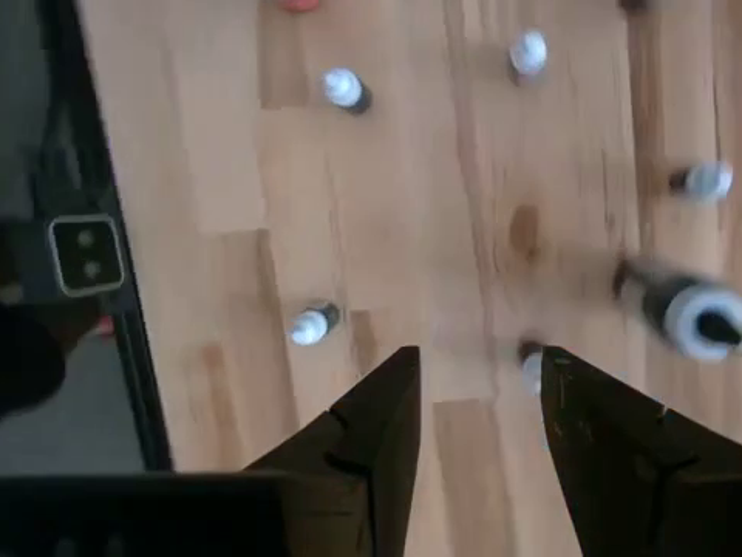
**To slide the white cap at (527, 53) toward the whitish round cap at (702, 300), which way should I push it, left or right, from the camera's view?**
right

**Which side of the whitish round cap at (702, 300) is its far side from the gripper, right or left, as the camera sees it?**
right

